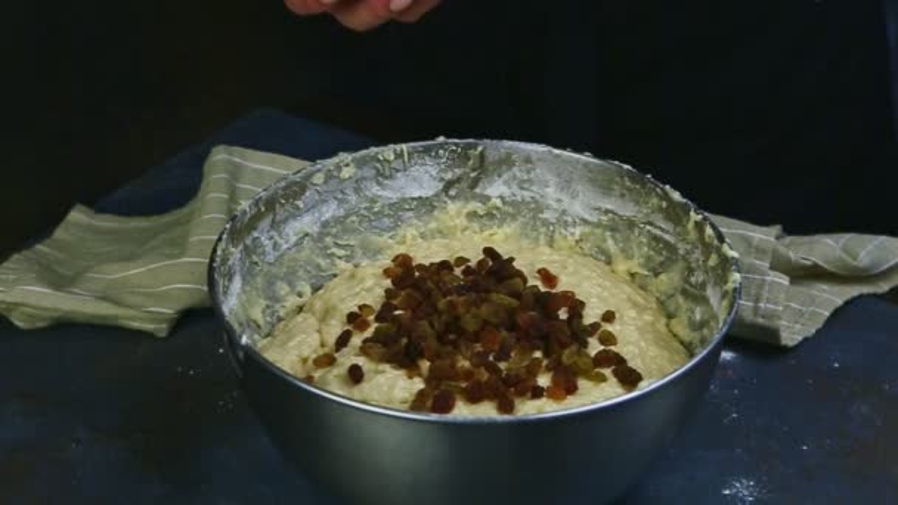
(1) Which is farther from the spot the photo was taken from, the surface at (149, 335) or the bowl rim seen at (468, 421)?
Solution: The surface at (149, 335)
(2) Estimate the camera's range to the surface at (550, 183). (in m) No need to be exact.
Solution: About 1.00 metres
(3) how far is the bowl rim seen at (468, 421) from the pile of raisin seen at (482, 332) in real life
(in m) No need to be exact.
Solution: About 0.15 metres
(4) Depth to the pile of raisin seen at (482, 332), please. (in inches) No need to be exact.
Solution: About 34 inches
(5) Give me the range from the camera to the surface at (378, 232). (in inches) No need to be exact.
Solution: About 40 inches
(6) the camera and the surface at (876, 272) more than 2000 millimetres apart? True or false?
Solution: False
